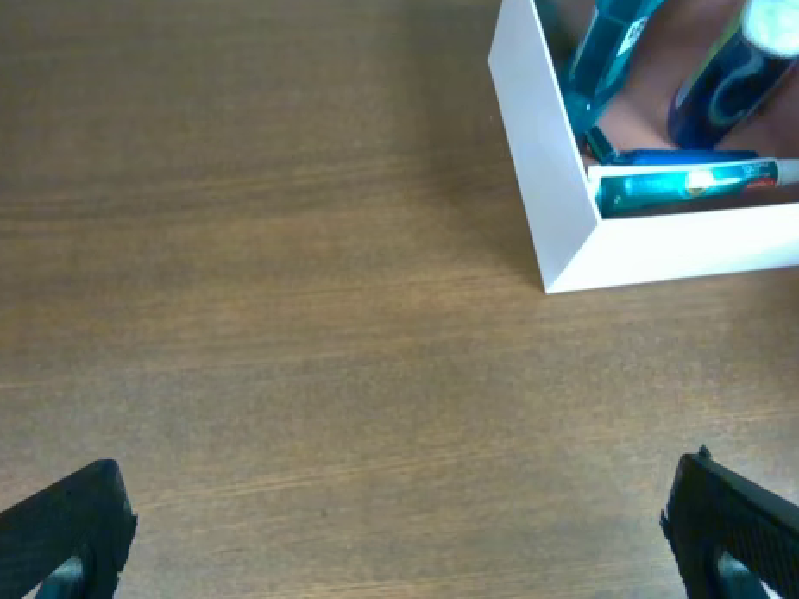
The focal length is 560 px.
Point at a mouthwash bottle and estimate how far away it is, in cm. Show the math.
Position in the image: (791, 9)
Edge pixels: (727, 29), (785, 73)
Size in the image = √((785 − 727)² + (73 − 29)²) = 73 px
True size ≈ 4.1 cm
Distance from the camera = focal length × true size ÷ size in the image = 560 × 4.1 ÷ 73 = 31.5 cm
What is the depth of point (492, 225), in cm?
36.6
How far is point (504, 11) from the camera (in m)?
0.368
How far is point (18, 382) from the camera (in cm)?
31.8
